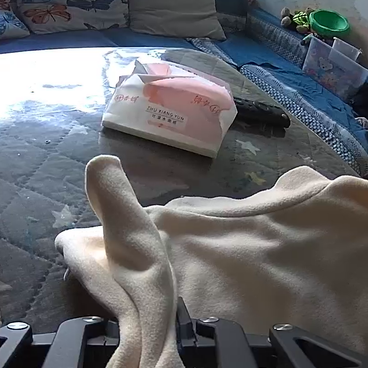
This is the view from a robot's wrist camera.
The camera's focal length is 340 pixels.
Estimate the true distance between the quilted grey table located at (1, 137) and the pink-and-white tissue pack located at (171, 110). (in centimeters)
approx. 16.3 centimeters

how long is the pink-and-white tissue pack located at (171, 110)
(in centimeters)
approx. 11.6 centimeters

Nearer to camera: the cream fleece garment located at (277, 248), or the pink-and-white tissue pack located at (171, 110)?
the cream fleece garment

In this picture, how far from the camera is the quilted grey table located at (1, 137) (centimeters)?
approx. 29.2 centimeters

